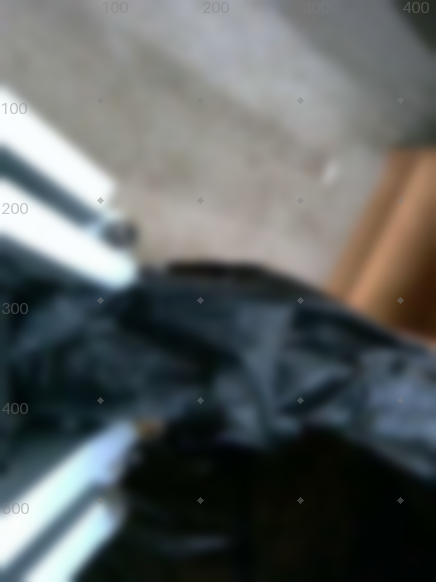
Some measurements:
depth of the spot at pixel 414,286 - 84.7 centimetres
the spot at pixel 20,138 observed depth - 6.6 centimetres
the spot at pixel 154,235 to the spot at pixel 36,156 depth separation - 47.8 centimetres
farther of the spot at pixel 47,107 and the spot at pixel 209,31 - the spot at pixel 209,31
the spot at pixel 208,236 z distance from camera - 59.7 centimetres
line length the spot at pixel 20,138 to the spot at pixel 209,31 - 55.4 centimetres
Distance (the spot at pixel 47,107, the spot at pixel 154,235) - 20.7 centimetres
